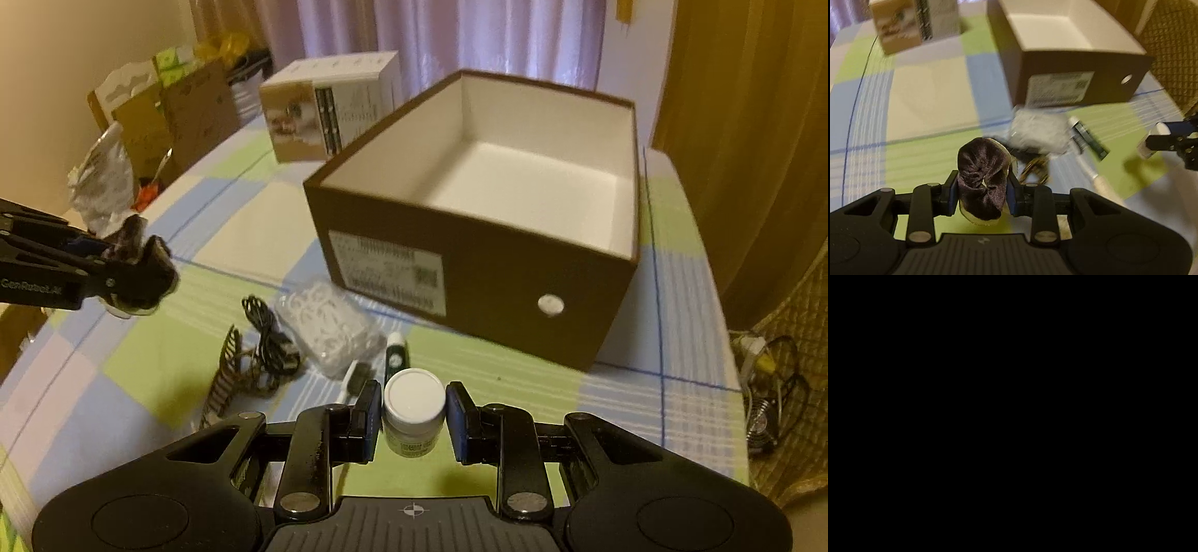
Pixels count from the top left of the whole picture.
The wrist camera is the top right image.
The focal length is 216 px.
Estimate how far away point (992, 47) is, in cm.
44.0
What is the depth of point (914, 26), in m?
0.403
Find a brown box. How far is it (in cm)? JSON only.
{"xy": [1074, 67], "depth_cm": 27.2}
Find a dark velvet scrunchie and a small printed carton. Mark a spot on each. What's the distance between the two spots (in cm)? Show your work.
Dark velvet scrunchie: at (982, 167), depth ≈ 13.2 cm
Small printed carton: at (915, 12), depth ≈ 37.9 cm
Offset across the image ≈ 28.7 cm
Depth offset = 37.9 - 13.2 = 24.7 cm
Distance = sqrt(offset across the image^2 + depth offset^2) = sqrt(28.7^2 + 24.7^2) = 37.9 cm
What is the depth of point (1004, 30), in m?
0.335
